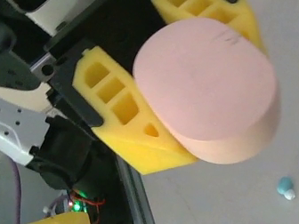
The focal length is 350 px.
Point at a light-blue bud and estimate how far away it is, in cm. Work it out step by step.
Location: (286, 188)
Edge pixels: (283, 177), (287, 199)
Span in the image = √((287 - 283)² + (199 - 177)²) = 22 px
Actual span ≈ 2.5 cm
Distance = focal length × actual span / span in the image = 350 × 2.5 / 22 = 39.8 cm
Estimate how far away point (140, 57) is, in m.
0.131
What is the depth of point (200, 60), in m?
0.118
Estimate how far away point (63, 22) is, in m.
0.176
